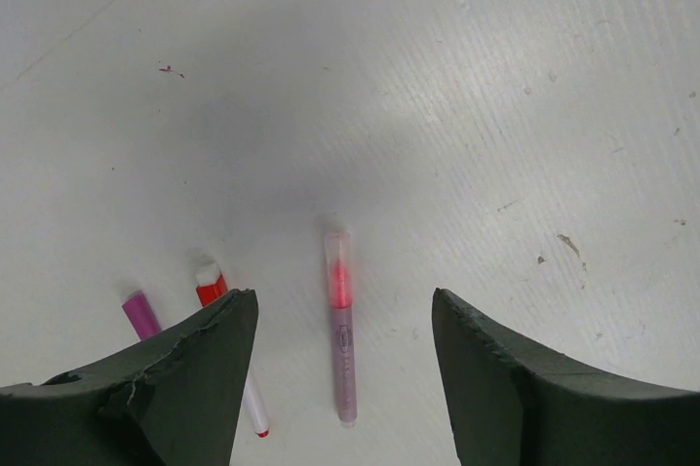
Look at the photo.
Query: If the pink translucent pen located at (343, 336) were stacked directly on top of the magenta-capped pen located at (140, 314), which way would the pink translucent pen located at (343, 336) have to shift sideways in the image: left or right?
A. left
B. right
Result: A
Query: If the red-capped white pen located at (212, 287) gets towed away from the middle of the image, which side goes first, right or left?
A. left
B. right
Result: A
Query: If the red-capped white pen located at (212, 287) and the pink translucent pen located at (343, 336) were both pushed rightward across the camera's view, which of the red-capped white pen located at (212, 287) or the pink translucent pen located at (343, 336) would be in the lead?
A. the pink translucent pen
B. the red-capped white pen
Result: A
